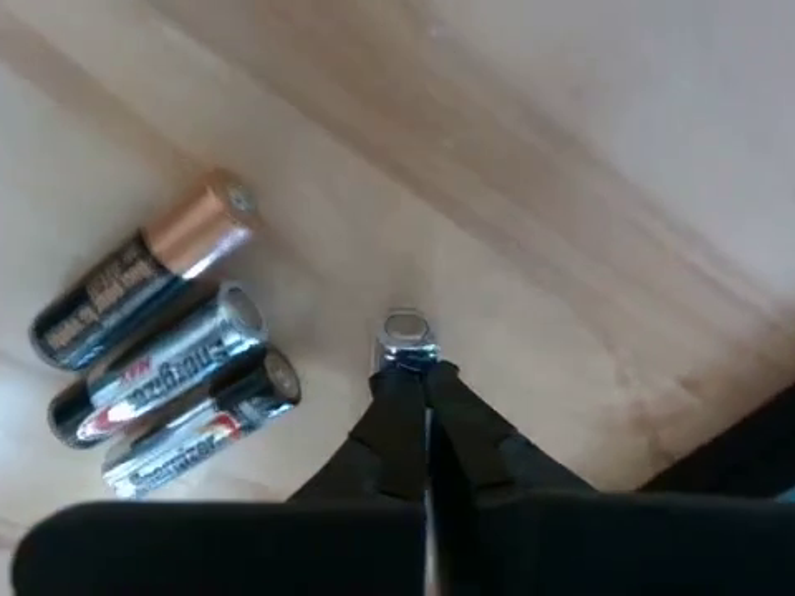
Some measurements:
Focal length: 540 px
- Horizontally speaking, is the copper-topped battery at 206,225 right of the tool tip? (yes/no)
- no
